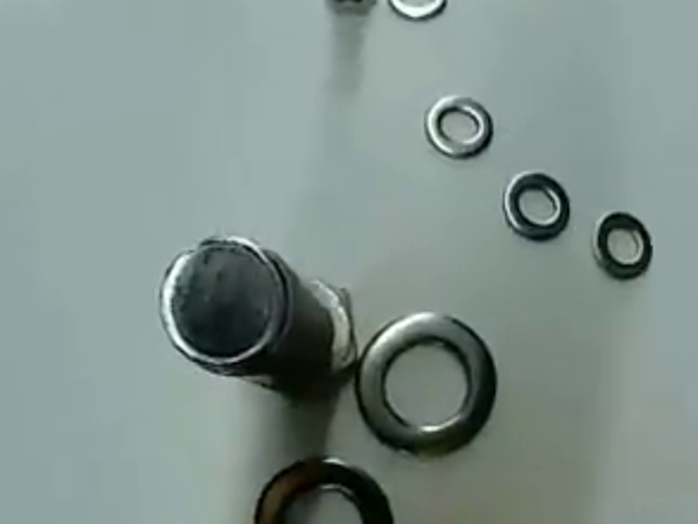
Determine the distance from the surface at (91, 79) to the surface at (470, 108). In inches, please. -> About 5.0 in.
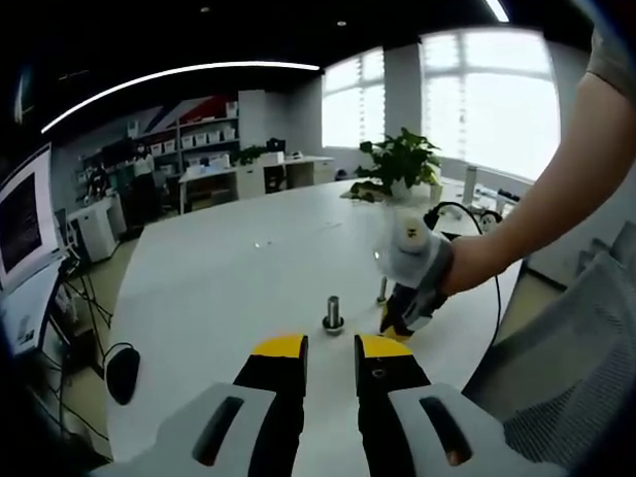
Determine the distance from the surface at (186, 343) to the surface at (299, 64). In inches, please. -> About 180.1 in.
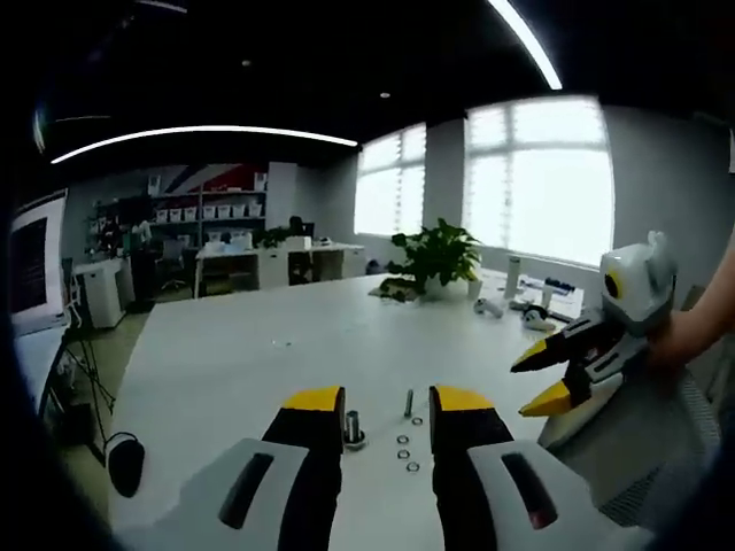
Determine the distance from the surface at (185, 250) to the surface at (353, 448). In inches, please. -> About 206.7 in.
